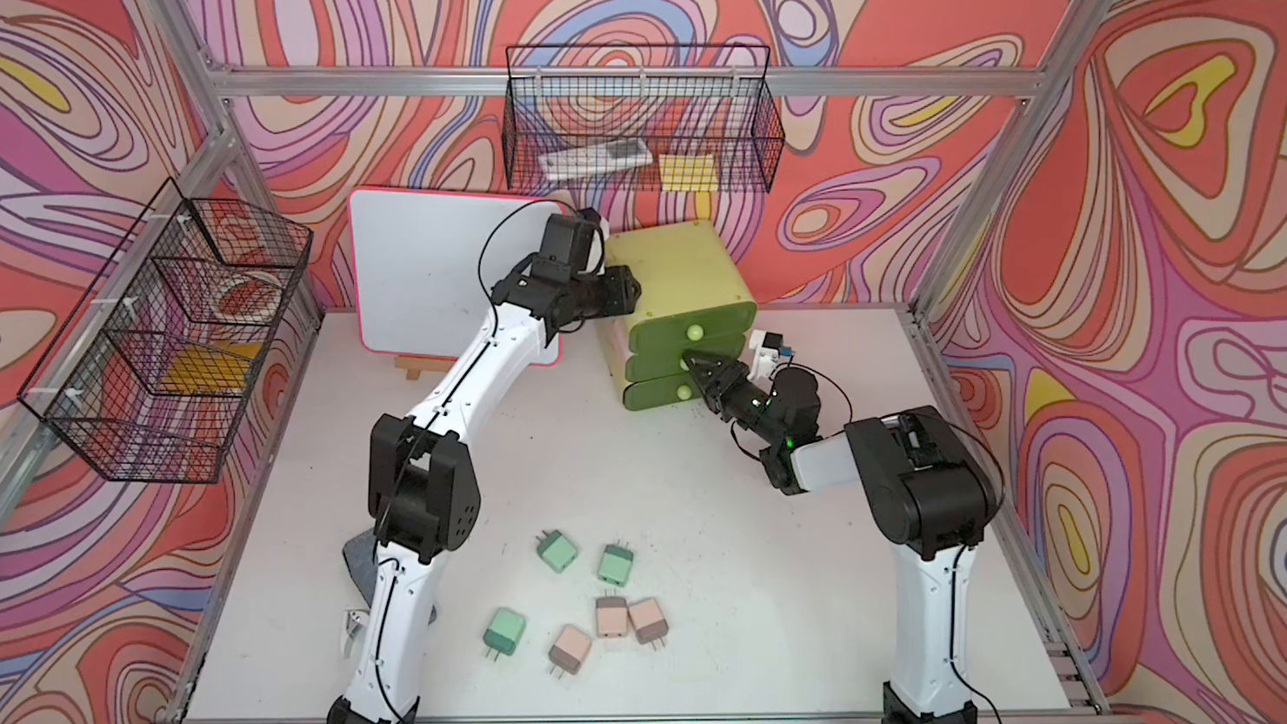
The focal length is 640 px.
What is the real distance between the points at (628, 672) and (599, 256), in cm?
53.4
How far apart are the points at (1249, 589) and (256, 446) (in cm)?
129.9
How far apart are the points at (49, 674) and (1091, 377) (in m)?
1.27
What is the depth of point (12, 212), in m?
0.62
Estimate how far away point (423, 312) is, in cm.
105.2
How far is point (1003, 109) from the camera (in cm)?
96.1
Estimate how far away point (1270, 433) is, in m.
0.61
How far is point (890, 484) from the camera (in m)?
0.59
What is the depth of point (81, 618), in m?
0.70
